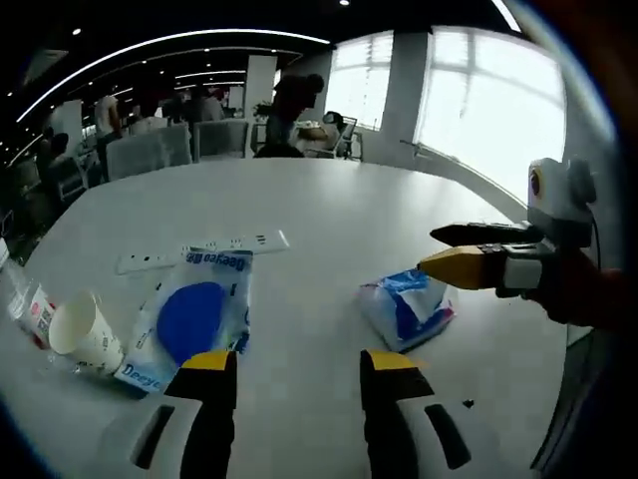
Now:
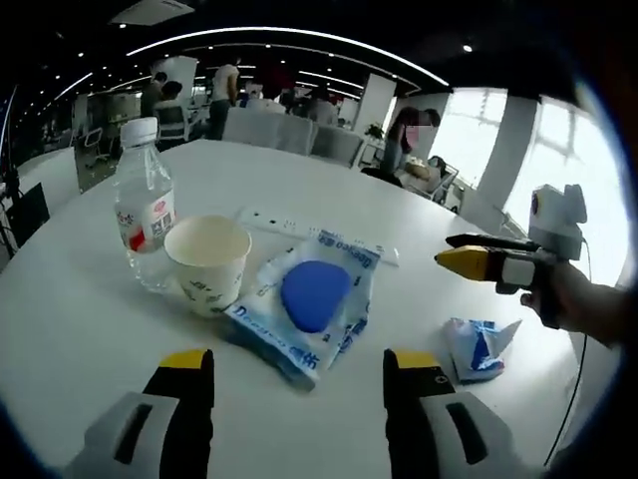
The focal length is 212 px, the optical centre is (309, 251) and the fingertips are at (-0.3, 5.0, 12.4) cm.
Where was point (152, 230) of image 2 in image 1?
[40, 329]
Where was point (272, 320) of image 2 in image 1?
[158, 367]
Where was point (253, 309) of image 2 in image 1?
[138, 363]
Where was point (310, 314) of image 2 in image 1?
[190, 348]
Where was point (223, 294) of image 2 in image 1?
[105, 362]
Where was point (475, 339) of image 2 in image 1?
[393, 306]
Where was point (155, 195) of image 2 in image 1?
[26, 300]
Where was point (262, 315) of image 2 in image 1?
[147, 366]
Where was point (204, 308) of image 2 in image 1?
[103, 377]
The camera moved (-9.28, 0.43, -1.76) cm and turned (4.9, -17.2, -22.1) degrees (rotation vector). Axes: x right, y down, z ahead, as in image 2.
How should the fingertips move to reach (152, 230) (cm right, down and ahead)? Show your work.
Same point in image 1: (40, 329)
Lens distortion: too large to triangulate
Depth by eye ~ 15.1 cm
Right of the camera ~ -14.1 cm
Down from the camera ~ -2.0 cm
From the fingertips = (right, down, depth) - fingertips = (-14.1, -2.0, 15.1) - (-0.3, 5.0, 12.4) = (-13.8, -7.0, 2.7) cm
Between the fingers? no
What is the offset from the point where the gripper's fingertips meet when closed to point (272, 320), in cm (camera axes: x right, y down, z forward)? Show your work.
Same point in image 1: (158, 367)
Lens distortion: too large to triangulate
Depth by eye ~ 18.5 cm
Right of the camera ~ -3.3 cm
Down from the camera ~ 6.3 cm
From the fingertips = (right, down, depth) - fingertips = (-3.3, 6.3, 18.5) - (-0.3, 5.0, 12.4) = (-3.0, 1.3, 6.1) cm
Between the fingers? no
